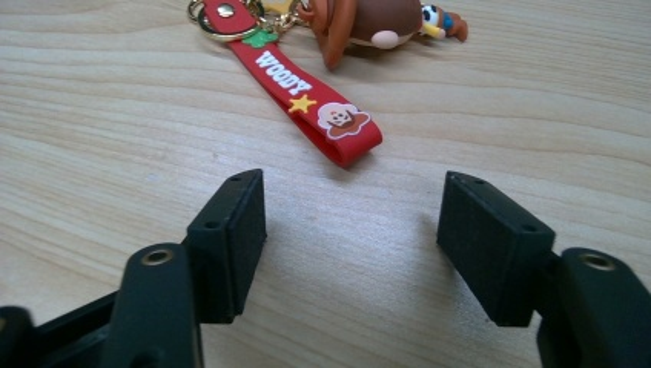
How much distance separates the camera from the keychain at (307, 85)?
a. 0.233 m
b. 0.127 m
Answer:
b.
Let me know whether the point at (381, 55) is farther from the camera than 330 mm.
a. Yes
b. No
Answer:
b.
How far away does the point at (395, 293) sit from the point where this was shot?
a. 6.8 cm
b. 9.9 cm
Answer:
b.
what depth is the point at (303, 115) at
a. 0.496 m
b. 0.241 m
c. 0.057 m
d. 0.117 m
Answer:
d.
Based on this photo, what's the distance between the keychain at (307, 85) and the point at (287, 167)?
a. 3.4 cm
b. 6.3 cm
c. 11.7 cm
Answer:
a.
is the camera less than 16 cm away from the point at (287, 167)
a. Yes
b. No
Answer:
a.
